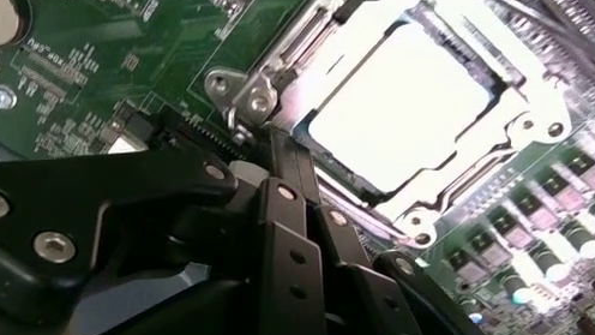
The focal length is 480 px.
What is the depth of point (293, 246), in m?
0.098
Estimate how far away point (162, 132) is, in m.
0.142
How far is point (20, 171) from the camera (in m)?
0.086
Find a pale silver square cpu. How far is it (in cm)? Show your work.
Location: (406, 108)
Edges: (352, 168), (455, 57)
Span in the image = sqrt((455 - 352)^2 + (168 - 57)^2) = 151 px
Real span: about 4.4 cm
Depth = focal length * real span / span in the image = 480 * 4.4 / 151 = 14.0 cm
